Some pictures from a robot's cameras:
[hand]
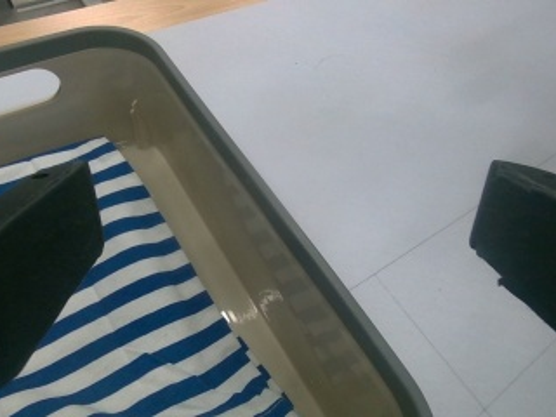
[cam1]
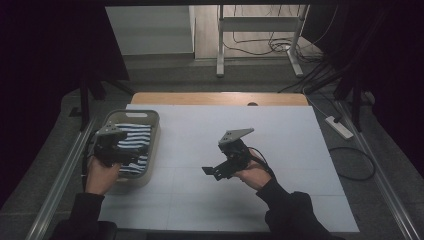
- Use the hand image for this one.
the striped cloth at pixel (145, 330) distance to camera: 17.9 cm
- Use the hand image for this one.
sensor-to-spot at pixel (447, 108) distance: 34.8 cm
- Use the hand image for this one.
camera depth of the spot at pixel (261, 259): 18.7 cm
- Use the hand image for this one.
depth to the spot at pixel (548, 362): 23.1 cm
